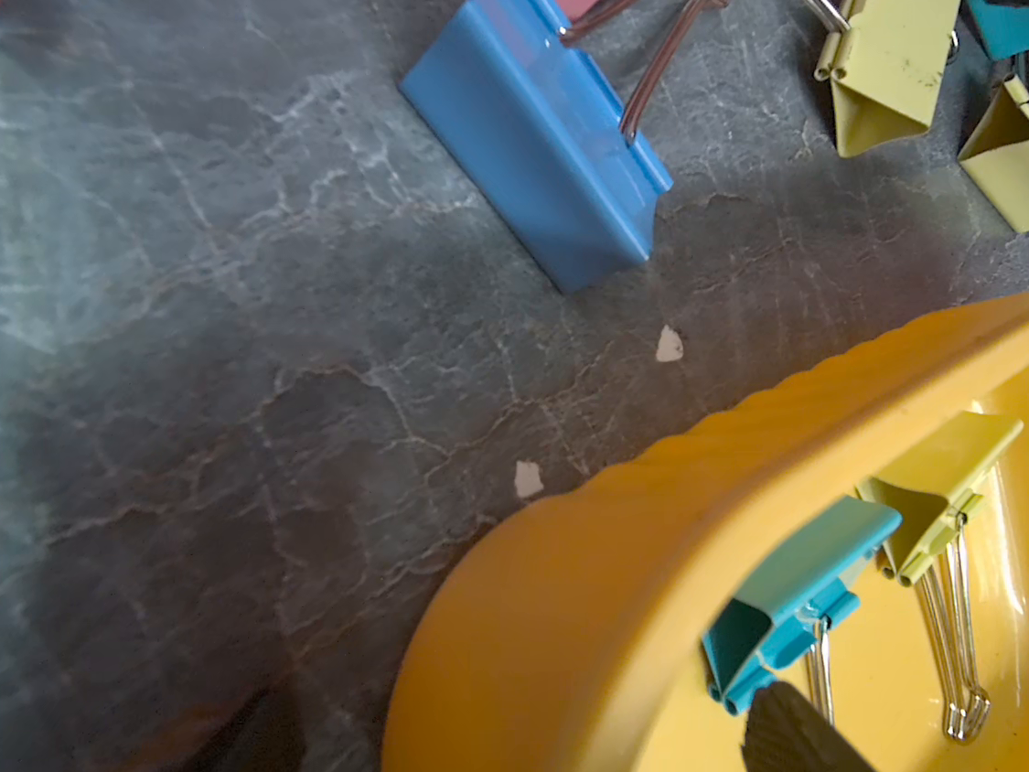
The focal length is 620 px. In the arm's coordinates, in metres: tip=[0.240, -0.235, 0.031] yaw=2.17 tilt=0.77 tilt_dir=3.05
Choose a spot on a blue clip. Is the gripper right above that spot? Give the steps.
Blue clip: pixel (795, 594)
Spot straight below the gripper: (459, 665)
Offset right in the picture: about 0.064 m
Offset up in the picture: about 0.009 m
Picture right, in the arm's axes = (cos(yaw), sin(yaw)) = (cos(2.17), sin(2.17)) = (-0.564, 0.826)
Picture up, in the arm's axes = (-sin(yaw), cos(yaw)) = (-0.826, -0.564)
Move = offset right * picture right + offset up * picture up = 0.064 * (-0.564, 0.826) + 0.009 * (-0.826, -0.564) = (-0.044, 0.048) m
New position = tip + move = (0.240, -0.235) + (-0.044, 0.048) = (0.196, -0.187) m
Distance to move = sqrt((-0.044)^2 + 0.048^2) = 0.065 m
Lined up (within 0.02 m)? 0.065 >= 0.02, so no
